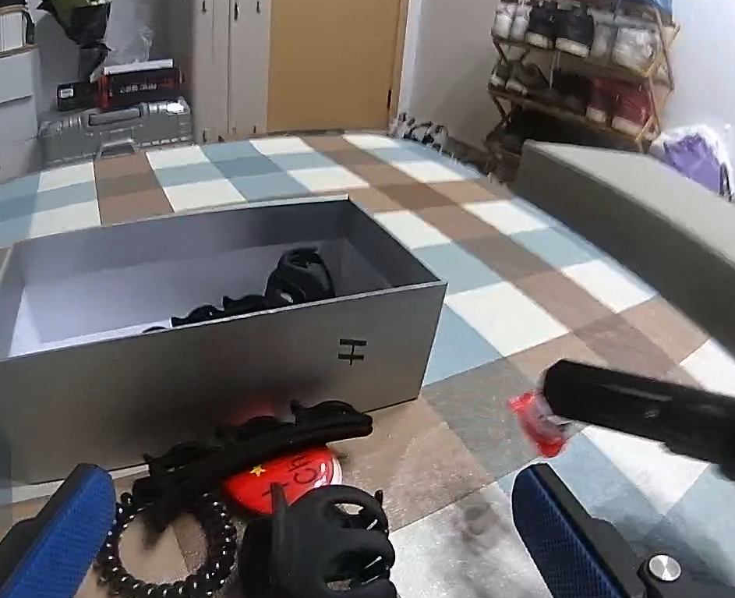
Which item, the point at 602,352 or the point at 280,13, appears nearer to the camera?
the point at 602,352

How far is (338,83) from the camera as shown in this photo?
226.6 cm

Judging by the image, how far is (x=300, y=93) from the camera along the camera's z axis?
2.200m

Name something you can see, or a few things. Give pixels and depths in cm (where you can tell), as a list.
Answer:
- silver suitcase (117, 126): 120.4 cm
- checked cloth (468, 238): 39.2 cm
- black spiral hair tie (167, 554)
- shoe rack (585, 44): 125.4 cm
- open grey box (203, 349): 15.6 cm
- long black clip (256, 442): 16.6 cm

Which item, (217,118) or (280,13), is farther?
(280,13)

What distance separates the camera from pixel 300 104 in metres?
2.232

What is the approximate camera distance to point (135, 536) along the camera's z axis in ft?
0.472

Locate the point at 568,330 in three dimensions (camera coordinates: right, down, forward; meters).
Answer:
(0.133, 0.019, 0.297)

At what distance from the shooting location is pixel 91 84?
1225 millimetres

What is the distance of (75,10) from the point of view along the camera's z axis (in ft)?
4.127

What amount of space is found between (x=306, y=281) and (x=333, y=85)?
91.05 inches

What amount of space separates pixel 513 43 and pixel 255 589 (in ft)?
5.822

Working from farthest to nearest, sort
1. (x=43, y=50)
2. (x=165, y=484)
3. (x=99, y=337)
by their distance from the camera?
(x=43, y=50) > (x=99, y=337) > (x=165, y=484)

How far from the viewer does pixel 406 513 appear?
0.566 feet

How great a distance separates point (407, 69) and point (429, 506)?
2589mm

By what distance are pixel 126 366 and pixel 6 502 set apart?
0.283 feet

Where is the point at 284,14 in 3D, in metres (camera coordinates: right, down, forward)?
(-0.344, -1.336, 1.936)

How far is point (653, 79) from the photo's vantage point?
1.210m
